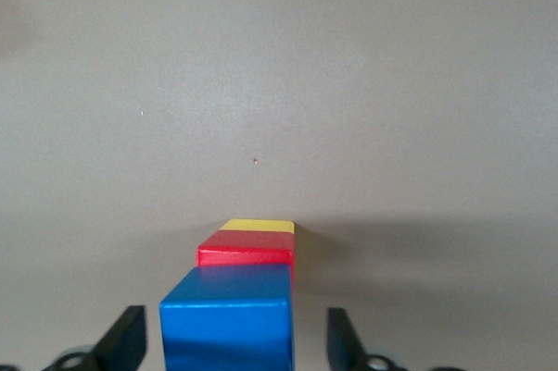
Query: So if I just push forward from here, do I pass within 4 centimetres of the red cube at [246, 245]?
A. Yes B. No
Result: A. Yes
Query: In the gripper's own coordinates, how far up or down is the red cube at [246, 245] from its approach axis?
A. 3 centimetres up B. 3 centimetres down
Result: A. 3 centimetres up
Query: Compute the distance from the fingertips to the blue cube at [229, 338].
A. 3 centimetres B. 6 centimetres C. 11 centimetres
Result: A. 3 centimetres
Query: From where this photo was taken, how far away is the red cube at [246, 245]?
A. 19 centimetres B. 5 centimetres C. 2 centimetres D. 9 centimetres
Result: A. 19 centimetres
